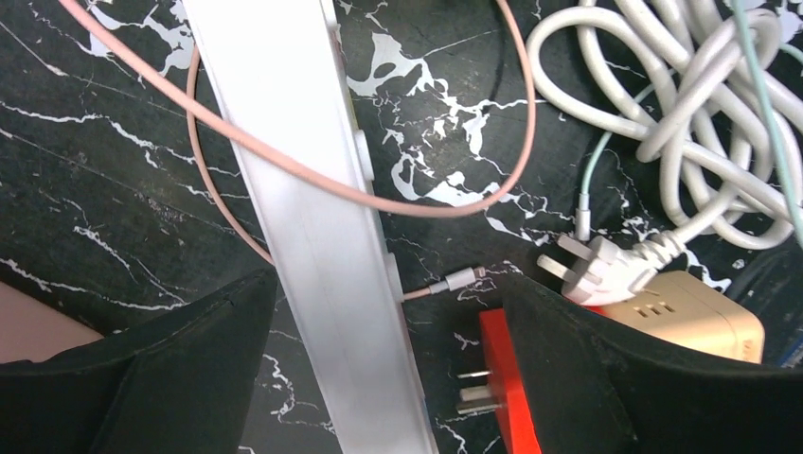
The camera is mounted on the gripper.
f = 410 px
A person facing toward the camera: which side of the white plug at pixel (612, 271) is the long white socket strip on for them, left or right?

right

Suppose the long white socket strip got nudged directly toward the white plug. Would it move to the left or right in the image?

right

